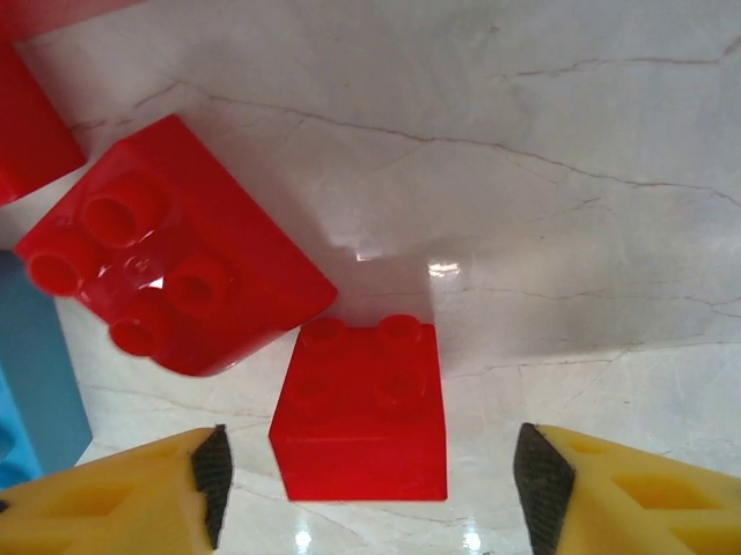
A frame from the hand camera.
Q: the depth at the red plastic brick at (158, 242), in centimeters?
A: ~7.5 cm
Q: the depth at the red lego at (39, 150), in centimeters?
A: ~7.8 cm
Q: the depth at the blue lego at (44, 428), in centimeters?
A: ~10.9 cm
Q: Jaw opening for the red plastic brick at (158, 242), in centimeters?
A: ~4.2 cm
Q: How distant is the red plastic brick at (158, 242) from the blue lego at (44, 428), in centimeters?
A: ~7.0 cm
